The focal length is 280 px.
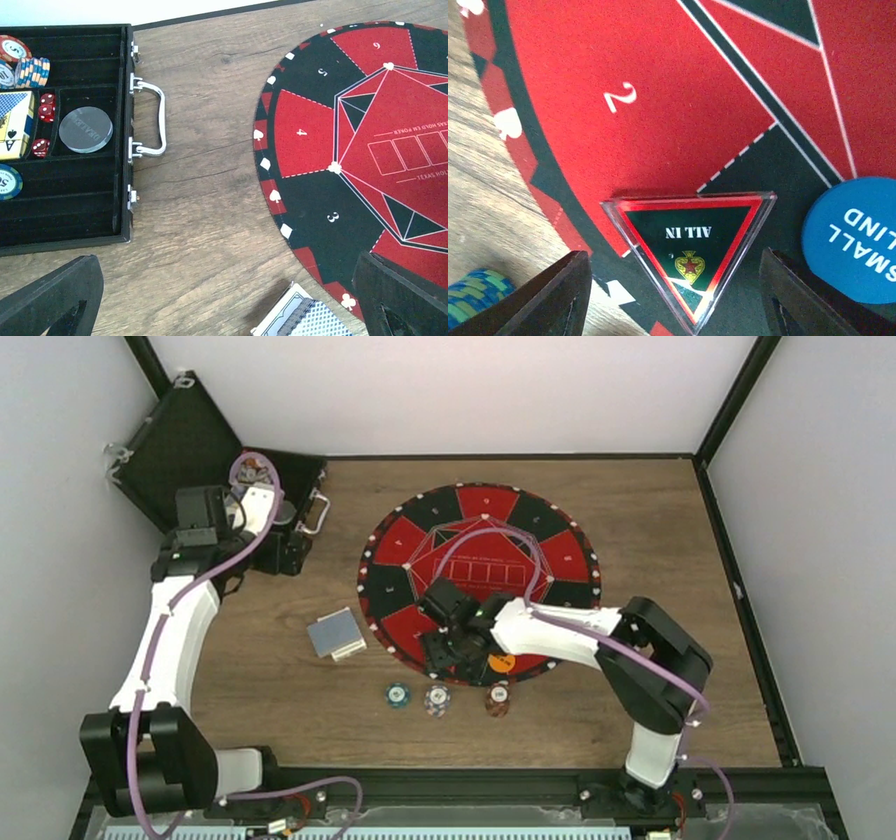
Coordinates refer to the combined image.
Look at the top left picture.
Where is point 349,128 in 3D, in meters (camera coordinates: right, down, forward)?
(0.166, -0.057, 0.368)

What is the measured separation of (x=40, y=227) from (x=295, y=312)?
10.77 inches

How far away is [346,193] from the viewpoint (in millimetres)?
330

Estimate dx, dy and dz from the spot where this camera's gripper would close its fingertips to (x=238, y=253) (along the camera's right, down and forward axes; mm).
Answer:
(12, 56, 202)

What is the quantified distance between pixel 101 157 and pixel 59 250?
10.7cm

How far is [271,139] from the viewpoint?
35.4cm

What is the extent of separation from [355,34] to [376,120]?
0.544 ft

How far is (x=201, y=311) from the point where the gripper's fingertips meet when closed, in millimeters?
209

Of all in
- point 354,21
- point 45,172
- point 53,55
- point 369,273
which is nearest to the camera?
point 369,273

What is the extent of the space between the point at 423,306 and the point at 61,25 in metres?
0.464

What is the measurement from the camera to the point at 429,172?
34.9 centimetres

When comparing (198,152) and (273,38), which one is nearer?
(198,152)

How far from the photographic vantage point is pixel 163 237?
0.299m

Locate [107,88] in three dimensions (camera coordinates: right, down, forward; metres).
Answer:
(-0.150, -0.103, 0.344)

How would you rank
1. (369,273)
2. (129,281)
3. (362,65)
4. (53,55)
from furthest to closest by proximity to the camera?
(362,65) → (53,55) → (129,281) → (369,273)

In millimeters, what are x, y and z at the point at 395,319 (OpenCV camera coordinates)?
(49, 43, 79)

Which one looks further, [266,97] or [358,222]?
[266,97]

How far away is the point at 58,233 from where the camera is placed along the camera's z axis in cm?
28.7

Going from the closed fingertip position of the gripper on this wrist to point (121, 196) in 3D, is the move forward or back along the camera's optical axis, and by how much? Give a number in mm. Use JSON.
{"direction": "forward", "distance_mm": 186}

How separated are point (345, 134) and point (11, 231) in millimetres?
409

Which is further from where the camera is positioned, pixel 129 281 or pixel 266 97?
pixel 266 97

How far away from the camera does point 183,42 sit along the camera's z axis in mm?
415

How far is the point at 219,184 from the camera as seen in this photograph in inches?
12.90

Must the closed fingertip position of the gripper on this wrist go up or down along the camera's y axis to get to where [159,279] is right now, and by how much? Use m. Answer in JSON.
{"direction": "down", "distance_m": 0.078}

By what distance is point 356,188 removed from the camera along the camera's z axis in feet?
1.096

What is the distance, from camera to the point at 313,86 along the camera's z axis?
39.2 centimetres

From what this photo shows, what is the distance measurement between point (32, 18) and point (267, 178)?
1.273 ft
